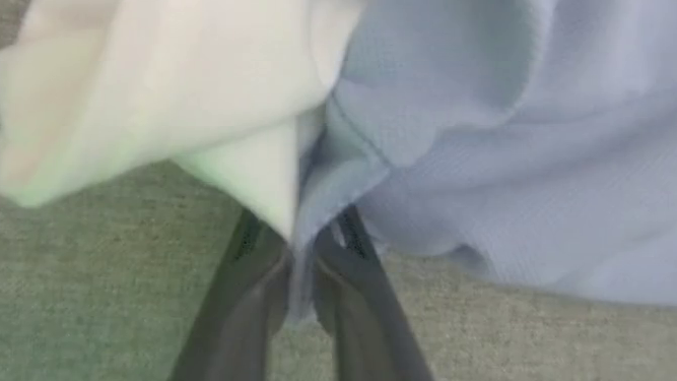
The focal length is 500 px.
<question>Tell me the distance from the camera to the point at 398,348. Roughly is fine. Tell me briefly.</question>
<answer>Depth: 7 cm.</answer>
<question>is the point at 130,298 further away than 20 cm from cam</question>
<answer>No.</answer>
<question>Tell me the distance from the camera to the point at 130,290. Roughly is fine. Tell me briefly.</question>
<answer>9 cm, roughly.</answer>
<question>If I drew a straight line from the point at 398,348 to the point at 674,293, how long would it be? Roughly is fine. Tell me briefly.</question>
<answer>~9 cm</answer>
<question>In this picture, how far from the camera is the point at 94,361? Roughly is fine. Tell me briefly.</question>
<answer>Depth: 9 cm.</answer>
